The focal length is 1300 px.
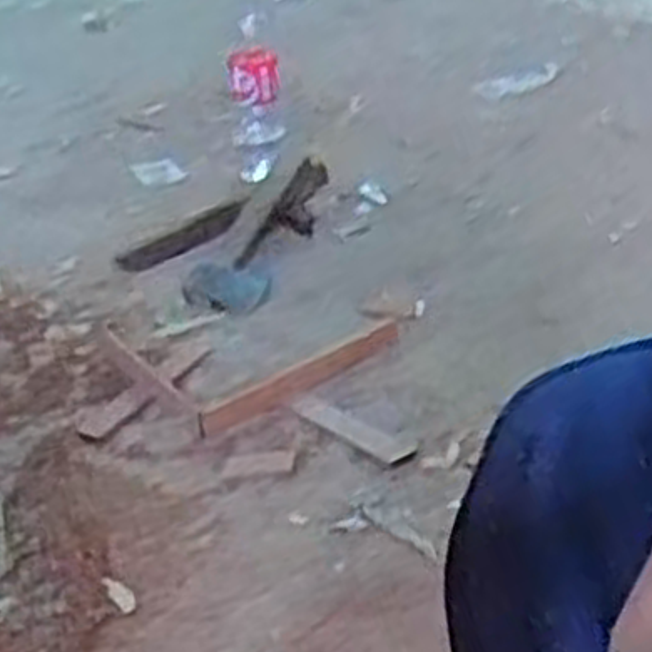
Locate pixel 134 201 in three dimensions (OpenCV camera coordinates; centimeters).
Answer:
(-30.9, -19.9, 212.1)

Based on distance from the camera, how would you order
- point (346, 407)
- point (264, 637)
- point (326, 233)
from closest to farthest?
point (264, 637) → point (346, 407) → point (326, 233)

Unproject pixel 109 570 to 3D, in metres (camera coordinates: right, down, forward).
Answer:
(-0.209, 0.237, 1.241)

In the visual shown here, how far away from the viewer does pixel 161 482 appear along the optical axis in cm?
137.8

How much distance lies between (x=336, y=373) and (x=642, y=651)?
1.276m

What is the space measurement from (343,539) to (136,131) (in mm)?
1390

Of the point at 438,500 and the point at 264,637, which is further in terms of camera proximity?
the point at 438,500

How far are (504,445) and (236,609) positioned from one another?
777 millimetres

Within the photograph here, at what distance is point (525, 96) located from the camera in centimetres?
241.2

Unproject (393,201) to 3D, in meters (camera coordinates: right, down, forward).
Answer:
(0.103, -0.187, 1.982)

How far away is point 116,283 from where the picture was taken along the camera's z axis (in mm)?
1864

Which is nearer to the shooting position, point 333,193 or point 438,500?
point 438,500

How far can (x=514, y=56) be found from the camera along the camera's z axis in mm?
2591

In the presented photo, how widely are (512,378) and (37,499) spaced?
1.852 feet

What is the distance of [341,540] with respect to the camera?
1239 millimetres

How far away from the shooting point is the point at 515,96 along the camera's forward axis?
240.9 cm

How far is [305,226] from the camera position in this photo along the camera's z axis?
1950mm

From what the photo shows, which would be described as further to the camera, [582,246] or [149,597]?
[582,246]

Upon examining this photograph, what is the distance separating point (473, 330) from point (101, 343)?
48.1cm

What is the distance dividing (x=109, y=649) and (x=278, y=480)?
0.273 metres

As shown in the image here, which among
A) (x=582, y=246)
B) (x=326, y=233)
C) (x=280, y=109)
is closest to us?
(x=582, y=246)

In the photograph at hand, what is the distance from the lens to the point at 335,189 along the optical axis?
2028mm

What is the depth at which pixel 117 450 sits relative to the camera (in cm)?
145.3
